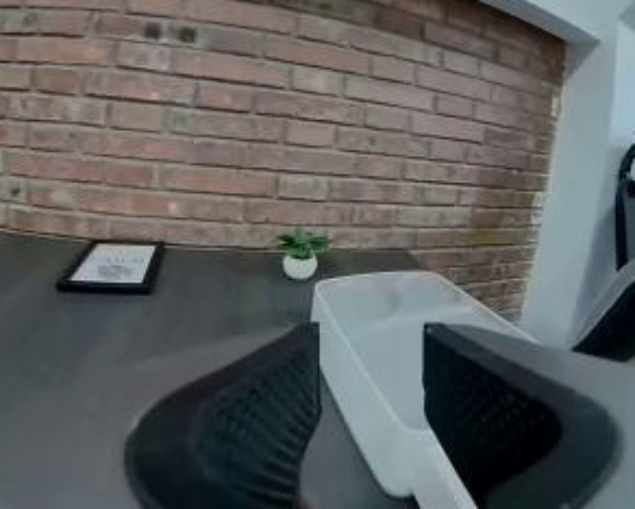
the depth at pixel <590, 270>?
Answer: Approx. 77.1 centimeters.
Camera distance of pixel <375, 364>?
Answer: Approx. 30.6 centimeters.
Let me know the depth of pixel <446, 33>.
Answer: Approx. 63.4 centimeters.
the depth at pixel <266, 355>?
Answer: Approx. 9.0 centimeters.
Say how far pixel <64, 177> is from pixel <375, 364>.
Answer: Approx. 70.0 centimeters.
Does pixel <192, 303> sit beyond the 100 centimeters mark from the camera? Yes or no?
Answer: No.
